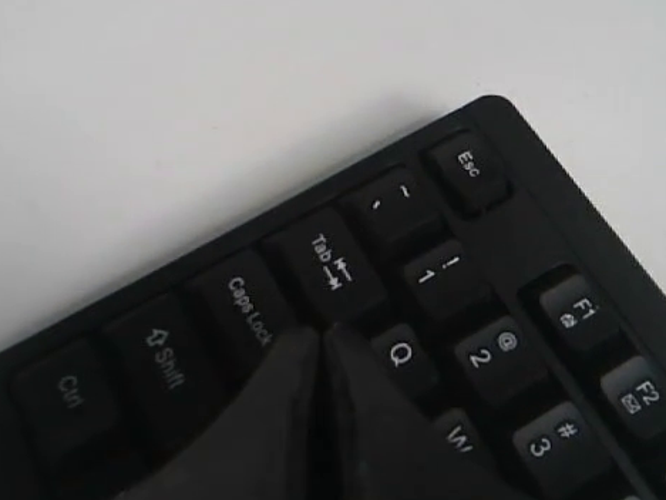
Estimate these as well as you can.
Input: The keyboard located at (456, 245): left or right of the hand?
Output: right
Input: Moving forward 2 cm along where it's aimed, does the hand stay short of the keyboard?
Output: yes
Input: In the wrist cam, what up/down offset separates the end effector's pointing axis from the keyboard?
Output: up: 1.7 cm
